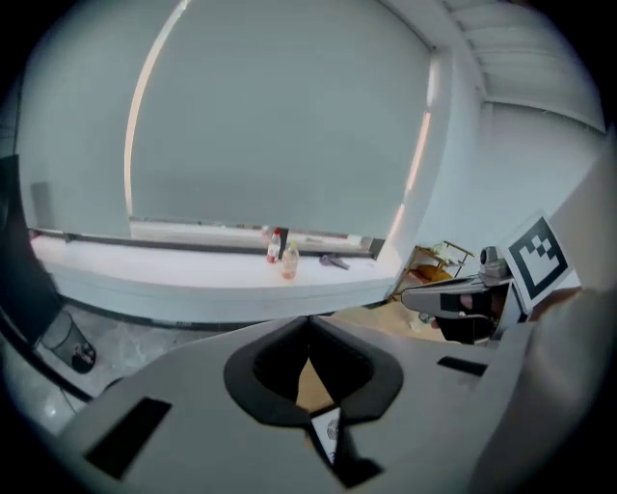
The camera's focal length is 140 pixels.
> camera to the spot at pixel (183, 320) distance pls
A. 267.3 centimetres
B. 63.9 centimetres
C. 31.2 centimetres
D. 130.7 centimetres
B
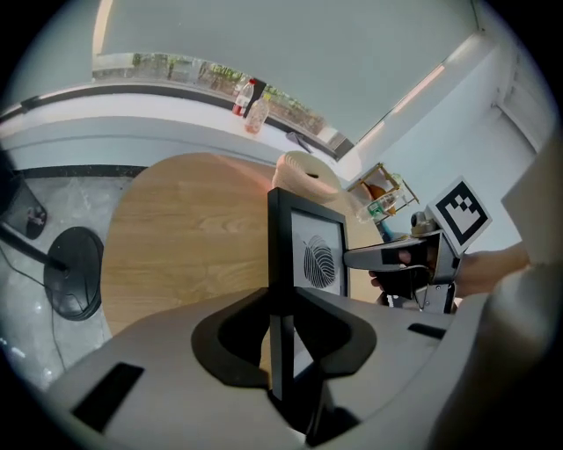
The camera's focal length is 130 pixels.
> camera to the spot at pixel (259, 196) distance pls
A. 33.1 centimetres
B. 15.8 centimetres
A
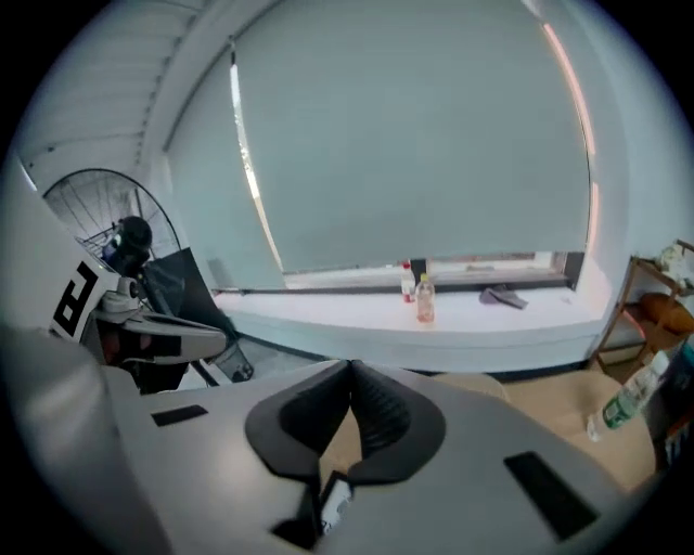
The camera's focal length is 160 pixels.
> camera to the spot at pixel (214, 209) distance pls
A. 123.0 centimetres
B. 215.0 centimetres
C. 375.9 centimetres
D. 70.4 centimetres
A
